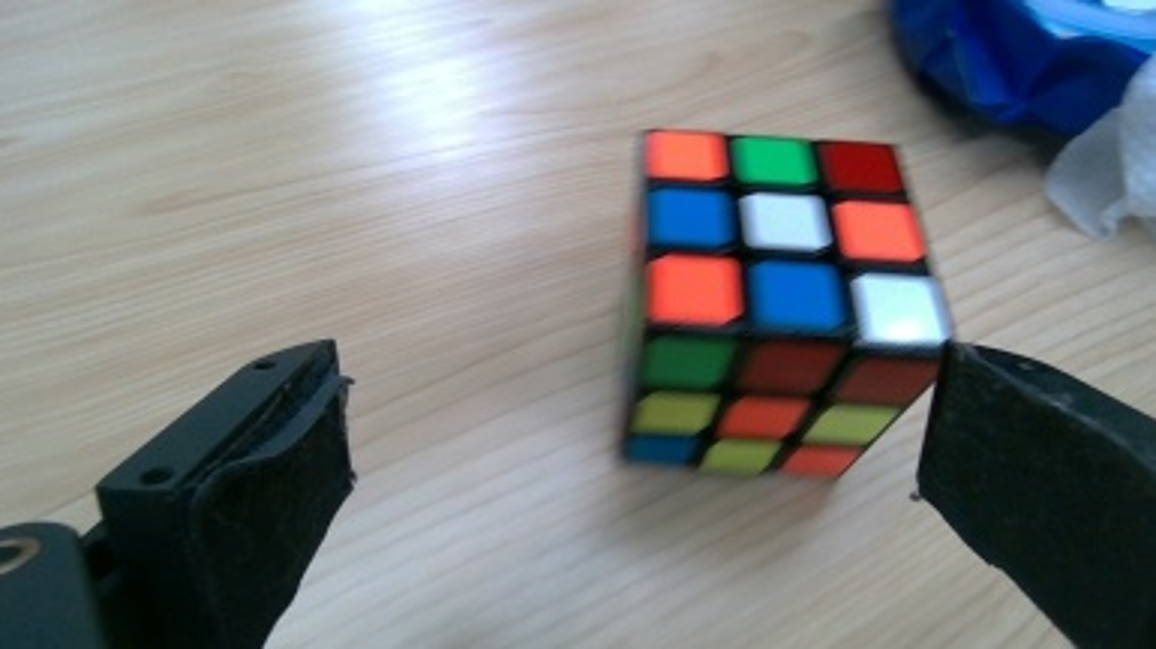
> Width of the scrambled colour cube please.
49 millimetres.
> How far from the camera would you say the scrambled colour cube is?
107 millimetres.
